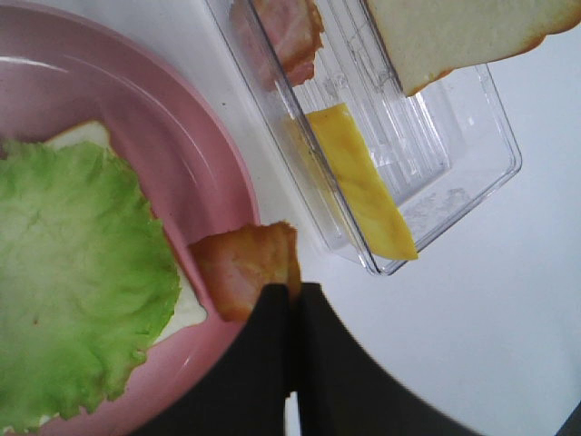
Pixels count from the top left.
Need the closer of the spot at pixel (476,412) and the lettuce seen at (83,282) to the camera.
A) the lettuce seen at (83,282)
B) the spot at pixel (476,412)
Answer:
A
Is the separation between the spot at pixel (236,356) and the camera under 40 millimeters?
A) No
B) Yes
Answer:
A
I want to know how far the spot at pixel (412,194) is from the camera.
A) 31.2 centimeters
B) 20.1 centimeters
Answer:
A
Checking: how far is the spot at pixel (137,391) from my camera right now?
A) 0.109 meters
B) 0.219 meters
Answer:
B
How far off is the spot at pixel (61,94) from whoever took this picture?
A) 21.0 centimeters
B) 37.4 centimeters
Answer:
A
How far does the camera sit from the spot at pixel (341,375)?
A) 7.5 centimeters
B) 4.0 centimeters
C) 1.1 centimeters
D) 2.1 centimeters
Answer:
A
